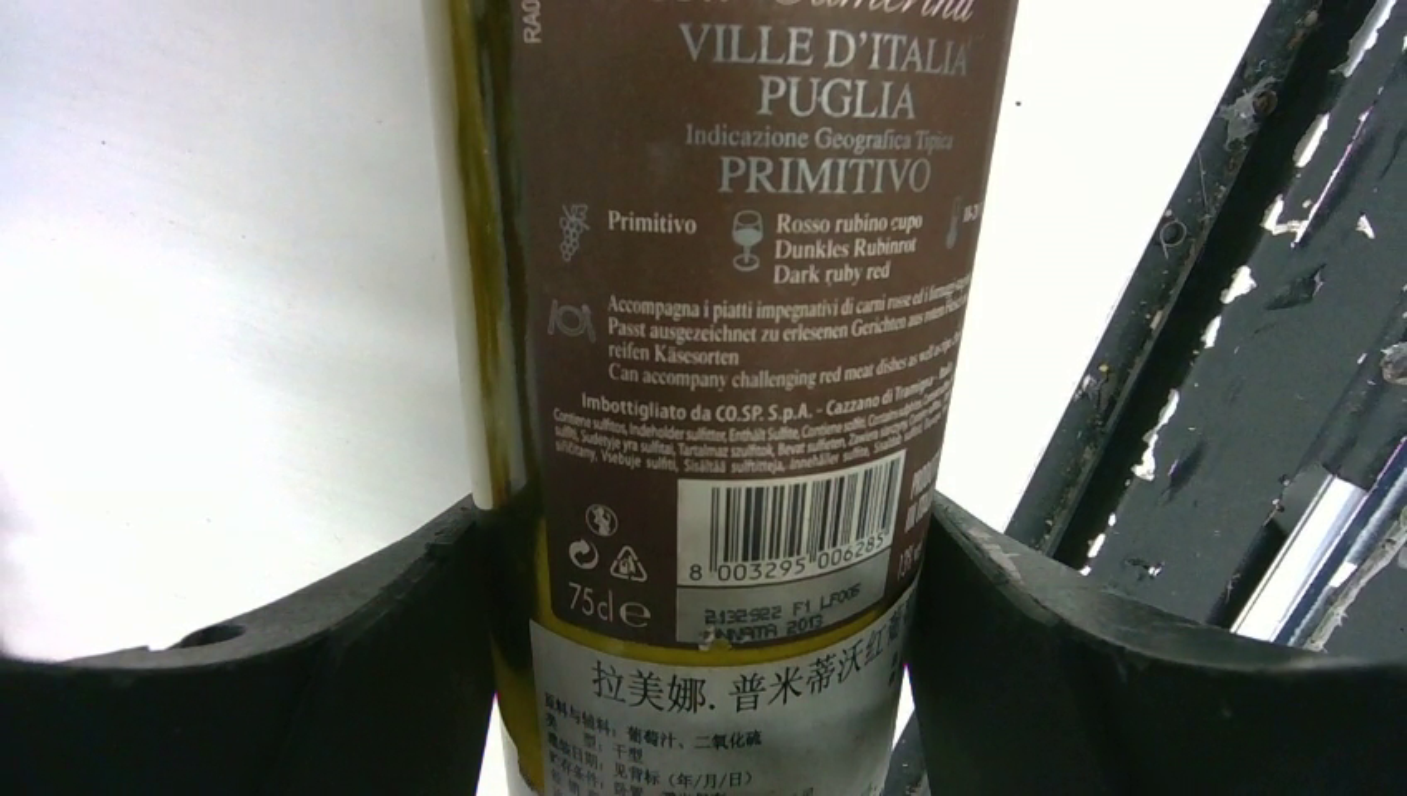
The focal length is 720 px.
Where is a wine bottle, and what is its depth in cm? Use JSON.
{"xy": [715, 156], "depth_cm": 6.4}
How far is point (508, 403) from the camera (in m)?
0.081
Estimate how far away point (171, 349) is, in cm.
19.1
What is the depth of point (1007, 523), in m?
0.194
